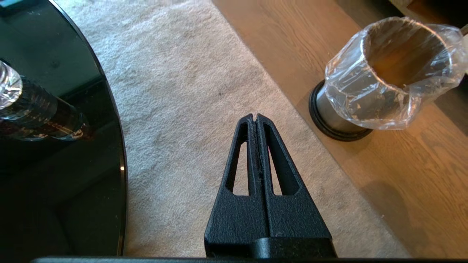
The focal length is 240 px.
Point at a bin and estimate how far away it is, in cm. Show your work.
Location: (366, 98)
Edge pixels: (353, 36), (417, 112)
Size in pixels = sqrt((417 - 353)**2 + (112 - 36)**2) = 99 px
Actual size ~ 22.1 cm
Depth = focal length * actual size / size in pixels = 240 * 22.1 / 99 = 53.6 cm
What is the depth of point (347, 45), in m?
0.562
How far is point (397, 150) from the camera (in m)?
0.781
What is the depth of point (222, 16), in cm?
91.5
